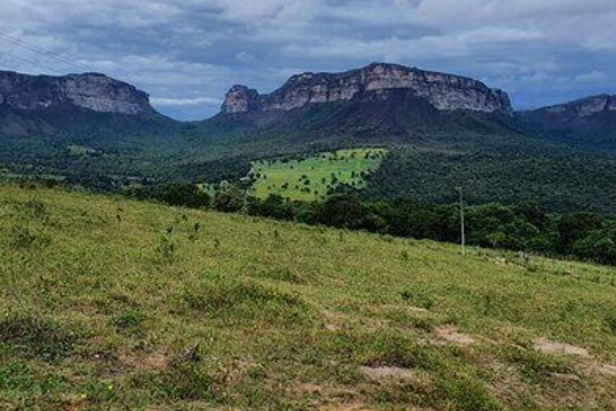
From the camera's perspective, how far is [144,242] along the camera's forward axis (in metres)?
29.5

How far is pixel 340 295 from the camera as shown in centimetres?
2404

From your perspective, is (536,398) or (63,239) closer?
(536,398)

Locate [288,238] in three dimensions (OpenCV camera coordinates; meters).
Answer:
(-1.30, 2.04, 41.85)

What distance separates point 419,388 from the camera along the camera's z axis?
545 inches

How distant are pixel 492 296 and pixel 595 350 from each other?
8.20 m

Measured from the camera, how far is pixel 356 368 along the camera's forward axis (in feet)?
49.0

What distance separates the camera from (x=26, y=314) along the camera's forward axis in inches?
588

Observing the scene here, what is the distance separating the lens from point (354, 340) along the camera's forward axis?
1695 centimetres

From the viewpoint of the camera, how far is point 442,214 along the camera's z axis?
266 ft

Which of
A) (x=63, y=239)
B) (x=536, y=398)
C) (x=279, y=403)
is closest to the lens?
(x=279, y=403)

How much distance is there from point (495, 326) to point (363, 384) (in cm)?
947

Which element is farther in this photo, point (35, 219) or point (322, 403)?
point (35, 219)

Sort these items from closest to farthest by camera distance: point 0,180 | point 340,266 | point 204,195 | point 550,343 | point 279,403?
point 279,403, point 550,343, point 340,266, point 0,180, point 204,195

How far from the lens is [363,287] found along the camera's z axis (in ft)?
89.6

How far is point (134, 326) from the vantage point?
52.1ft

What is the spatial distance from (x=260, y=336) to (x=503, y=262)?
39158mm

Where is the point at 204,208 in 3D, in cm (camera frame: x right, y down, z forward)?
(-1051, 32, 6538)

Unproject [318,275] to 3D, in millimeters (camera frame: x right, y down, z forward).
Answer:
(378, 2989, 28669)

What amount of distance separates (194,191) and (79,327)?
202 feet

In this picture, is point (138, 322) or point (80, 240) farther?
point (80, 240)

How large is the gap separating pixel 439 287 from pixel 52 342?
63.8 feet

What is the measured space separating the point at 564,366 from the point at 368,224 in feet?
204
